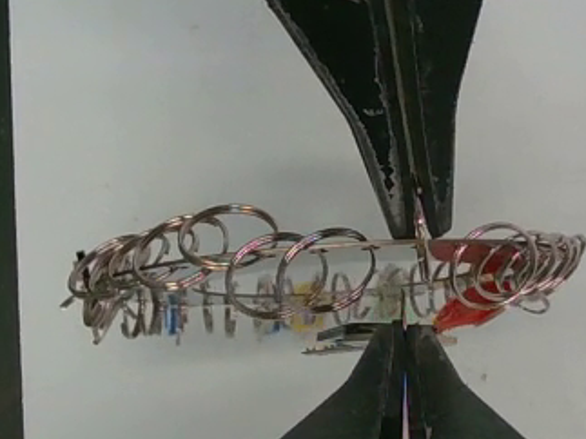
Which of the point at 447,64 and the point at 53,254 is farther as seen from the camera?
the point at 53,254

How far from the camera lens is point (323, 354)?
39.6cm

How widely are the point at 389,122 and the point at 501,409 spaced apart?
32.1 cm

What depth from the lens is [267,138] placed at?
1.388ft

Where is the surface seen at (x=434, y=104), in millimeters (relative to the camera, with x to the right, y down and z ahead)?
(26, -21, 131)

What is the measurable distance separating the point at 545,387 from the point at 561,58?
0.23 m

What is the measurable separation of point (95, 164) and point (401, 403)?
0.33m

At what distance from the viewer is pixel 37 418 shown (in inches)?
14.37

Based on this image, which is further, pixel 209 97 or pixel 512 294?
pixel 209 97

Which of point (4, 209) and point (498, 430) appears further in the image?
point (4, 209)

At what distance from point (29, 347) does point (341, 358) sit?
0.522 feet

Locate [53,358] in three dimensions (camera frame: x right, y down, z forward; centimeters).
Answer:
(-11.8, 7.0, 37.3)

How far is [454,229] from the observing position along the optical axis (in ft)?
1.41

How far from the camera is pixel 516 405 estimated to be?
0.41 m

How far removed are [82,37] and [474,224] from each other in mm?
250

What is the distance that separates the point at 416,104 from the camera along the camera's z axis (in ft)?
0.43

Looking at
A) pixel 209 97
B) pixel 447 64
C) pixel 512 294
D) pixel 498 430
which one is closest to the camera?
pixel 498 430

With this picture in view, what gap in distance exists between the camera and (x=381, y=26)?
119 mm

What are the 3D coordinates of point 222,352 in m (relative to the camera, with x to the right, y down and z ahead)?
(-0.037, 0.071, 0.387)

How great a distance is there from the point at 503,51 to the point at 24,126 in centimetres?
29.8

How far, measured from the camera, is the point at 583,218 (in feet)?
1.48

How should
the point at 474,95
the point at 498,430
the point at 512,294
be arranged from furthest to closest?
the point at 474,95, the point at 512,294, the point at 498,430

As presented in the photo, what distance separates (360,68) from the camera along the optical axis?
0.405 ft
